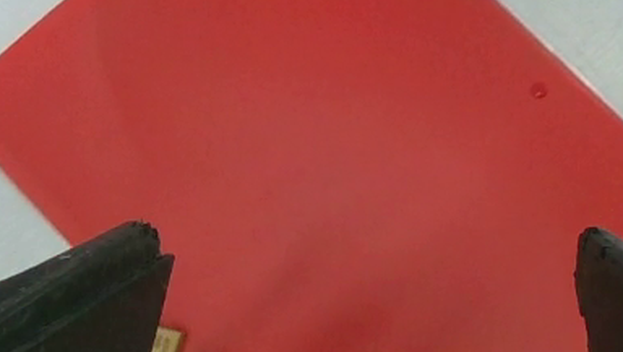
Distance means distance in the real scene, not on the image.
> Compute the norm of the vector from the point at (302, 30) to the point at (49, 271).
27.1 centimetres
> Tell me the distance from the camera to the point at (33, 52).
37.1 centimetres
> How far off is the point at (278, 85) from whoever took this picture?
36.5 centimetres
